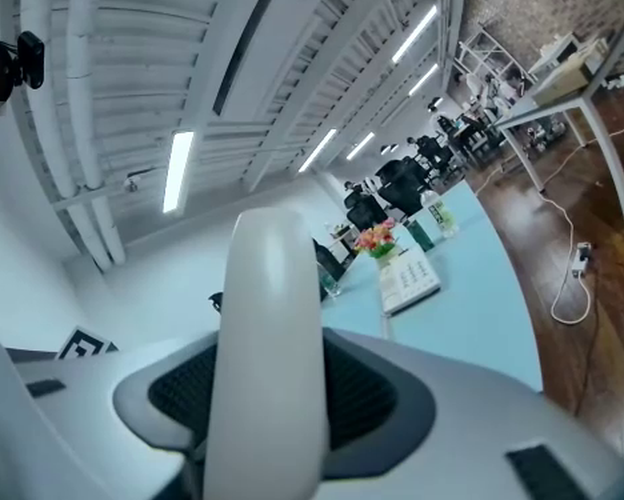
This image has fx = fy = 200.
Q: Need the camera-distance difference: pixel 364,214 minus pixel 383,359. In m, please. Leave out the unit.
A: 2.79
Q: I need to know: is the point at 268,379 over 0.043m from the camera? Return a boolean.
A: true
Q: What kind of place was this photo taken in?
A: An indoor office or workshop
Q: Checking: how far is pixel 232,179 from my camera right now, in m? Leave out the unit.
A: 3.65
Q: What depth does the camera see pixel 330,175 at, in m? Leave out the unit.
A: 5.06
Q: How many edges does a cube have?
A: 12 edges
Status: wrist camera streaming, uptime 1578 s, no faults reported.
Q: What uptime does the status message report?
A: 1578 s
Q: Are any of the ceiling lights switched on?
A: Yes, several are lit
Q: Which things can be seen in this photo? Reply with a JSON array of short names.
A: ["table", "book", "flowers", "bottle", "office chairs", "ceiling lights", "ceiling pipes", "power strip", "cable", "black-and-white square marker"]
